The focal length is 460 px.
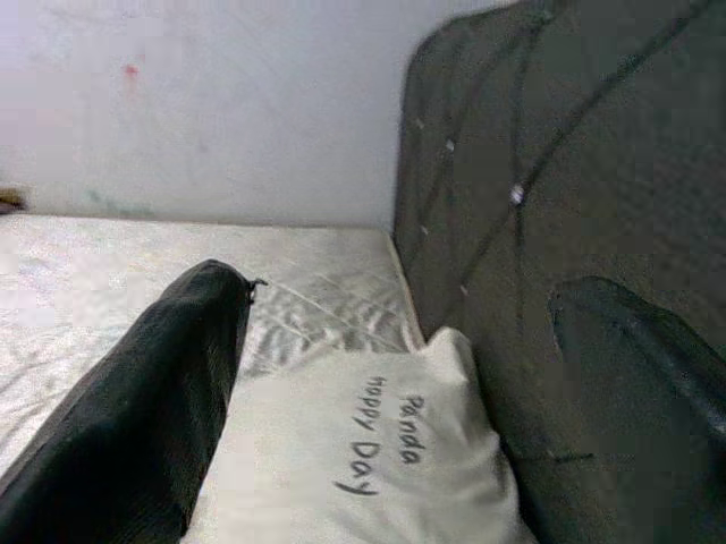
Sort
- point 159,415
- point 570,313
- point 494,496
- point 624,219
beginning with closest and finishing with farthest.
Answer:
point 159,415 → point 570,313 → point 624,219 → point 494,496

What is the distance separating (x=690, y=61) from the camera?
0.254m

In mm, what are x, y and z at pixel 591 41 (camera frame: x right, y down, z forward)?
(174, -175, 354)

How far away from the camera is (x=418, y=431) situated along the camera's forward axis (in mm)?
405

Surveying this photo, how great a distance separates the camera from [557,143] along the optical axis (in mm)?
378

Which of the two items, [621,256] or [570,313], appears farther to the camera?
[621,256]

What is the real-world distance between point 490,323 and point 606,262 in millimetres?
213

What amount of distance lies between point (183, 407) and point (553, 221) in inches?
14.29

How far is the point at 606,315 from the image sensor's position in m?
0.082

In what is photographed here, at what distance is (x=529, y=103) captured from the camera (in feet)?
1.427

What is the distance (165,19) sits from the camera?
106.3 centimetres

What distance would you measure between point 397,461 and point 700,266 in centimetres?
25.3

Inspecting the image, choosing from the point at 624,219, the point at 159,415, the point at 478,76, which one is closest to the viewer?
the point at 159,415

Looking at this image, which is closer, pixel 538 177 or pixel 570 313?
pixel 570 313

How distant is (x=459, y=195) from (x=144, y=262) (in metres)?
0.733

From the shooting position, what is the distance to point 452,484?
14.08 inches

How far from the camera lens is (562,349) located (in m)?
0.101

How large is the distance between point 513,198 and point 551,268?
0.106 meters

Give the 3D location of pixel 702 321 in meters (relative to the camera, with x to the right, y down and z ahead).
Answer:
(0.166, 0.025, 0.228)

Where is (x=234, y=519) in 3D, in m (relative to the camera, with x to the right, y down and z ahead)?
(-0.091, 0.175, 0.323)

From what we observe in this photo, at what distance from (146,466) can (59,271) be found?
1.085m

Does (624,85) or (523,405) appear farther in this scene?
(523,405)

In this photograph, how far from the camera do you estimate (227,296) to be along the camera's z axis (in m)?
0.085
